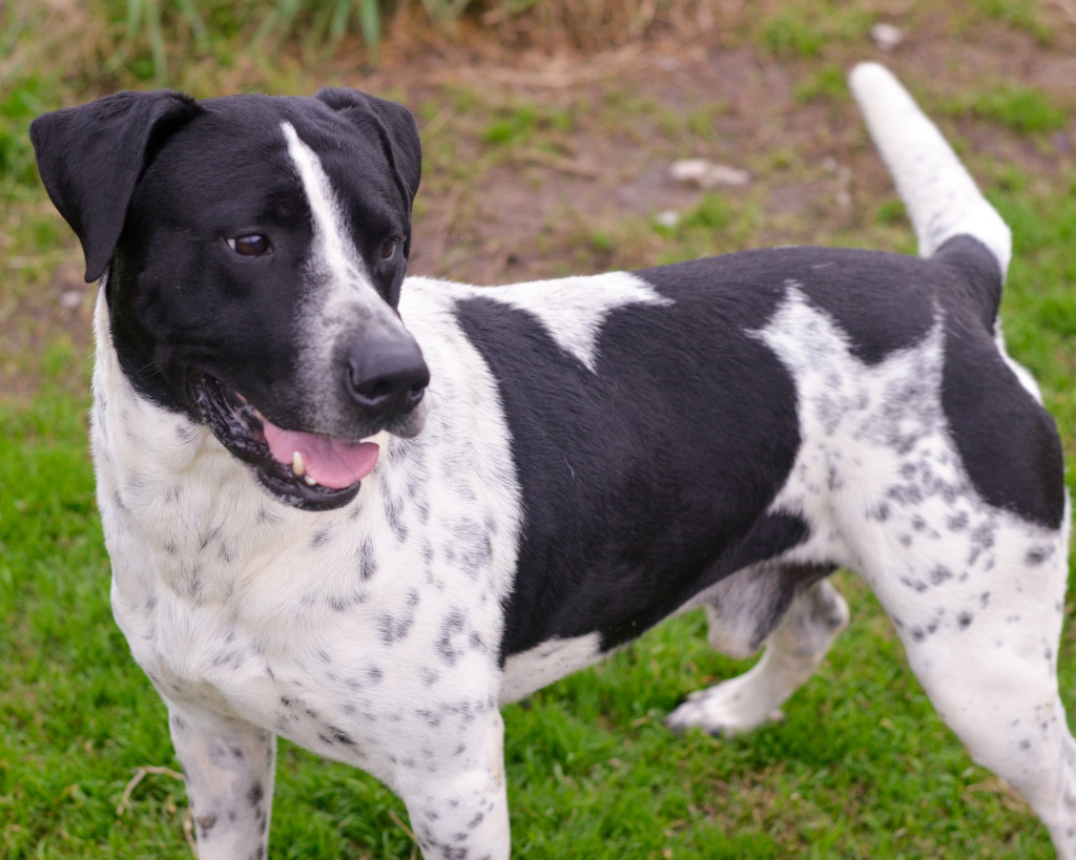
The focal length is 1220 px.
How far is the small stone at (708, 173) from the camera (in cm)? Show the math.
Edges: (670, 165), (746, 184)
True size ≈ 37.5 cm
Size in pixels = √((746 - 670)² + (184 - 165)²) = 78 px
Distance = focal length × true size / size in pixels = 1220 × 37.5 / 78 = 586.5 cm
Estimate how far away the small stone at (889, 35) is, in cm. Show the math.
Edges: (871, 35), (903, 35)
True size ≈ 17.8 cm
Size in pixels = 903 - 871 = 32 px
Distance = focal length × true size / size in pixels = 1220 × 17.8 / 32 = 678.6 cm
